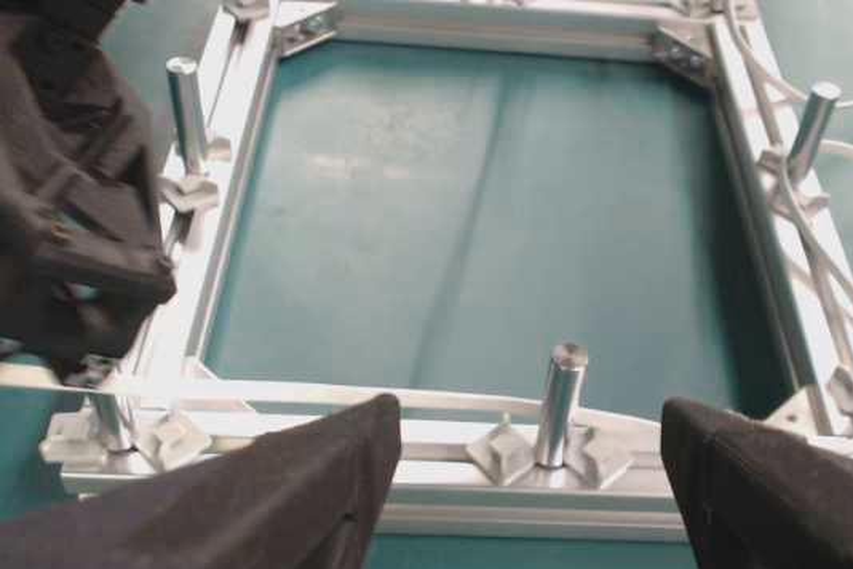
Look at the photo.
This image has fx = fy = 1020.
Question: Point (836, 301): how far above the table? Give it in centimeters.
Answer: 3.1 cm.

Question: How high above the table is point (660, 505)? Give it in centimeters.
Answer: 2.4 cm.

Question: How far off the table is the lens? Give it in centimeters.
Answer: 31.9 cm.

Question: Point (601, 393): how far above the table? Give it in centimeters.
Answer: 0.0 cm.

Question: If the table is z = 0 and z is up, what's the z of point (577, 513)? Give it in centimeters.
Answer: 1.6 cm.

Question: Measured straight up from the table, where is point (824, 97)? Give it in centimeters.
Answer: 8.2 cm.

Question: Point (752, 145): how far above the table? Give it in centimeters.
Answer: 2.7 cm.

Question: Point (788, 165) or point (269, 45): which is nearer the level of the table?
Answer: Point (269, 45).

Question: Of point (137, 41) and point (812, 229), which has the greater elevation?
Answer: Point (812, 229).

